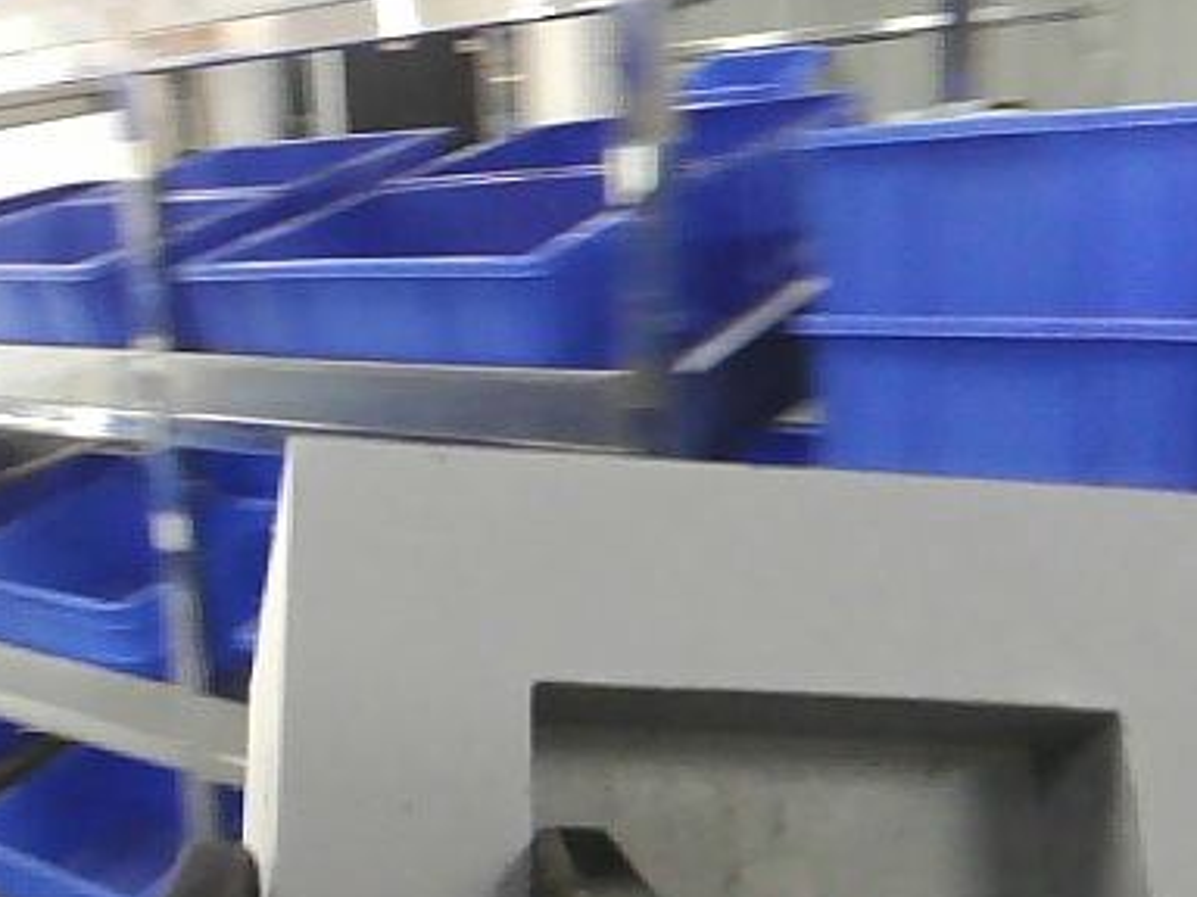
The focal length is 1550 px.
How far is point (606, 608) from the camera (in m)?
0.189
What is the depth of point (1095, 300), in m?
1.184
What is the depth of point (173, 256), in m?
1.798
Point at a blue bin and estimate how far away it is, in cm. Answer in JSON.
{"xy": [1139, 213], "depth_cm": 114.6}
